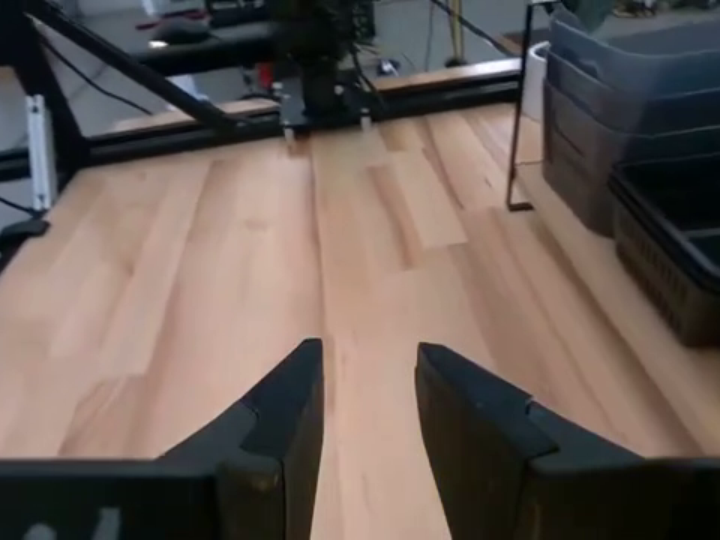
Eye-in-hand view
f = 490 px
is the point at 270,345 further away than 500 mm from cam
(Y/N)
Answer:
N
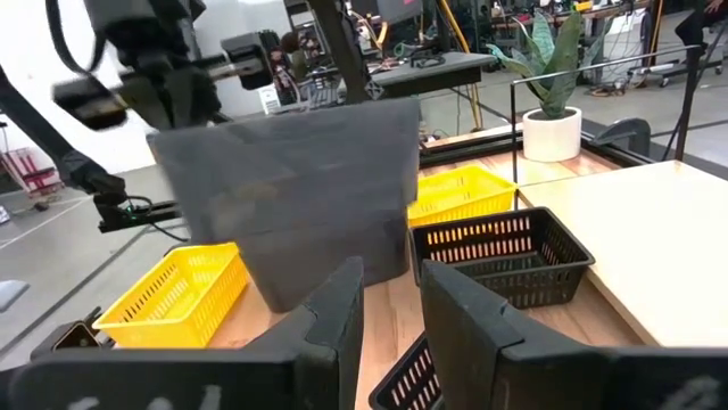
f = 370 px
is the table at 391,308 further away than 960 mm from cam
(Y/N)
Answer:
N
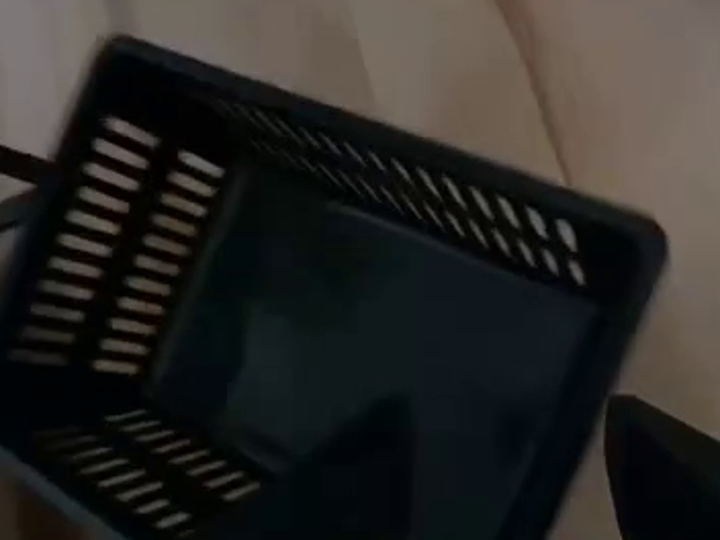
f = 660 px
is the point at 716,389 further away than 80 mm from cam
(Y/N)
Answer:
Y
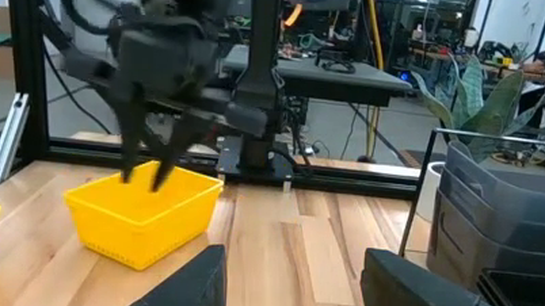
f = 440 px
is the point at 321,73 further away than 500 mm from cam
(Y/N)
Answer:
Y
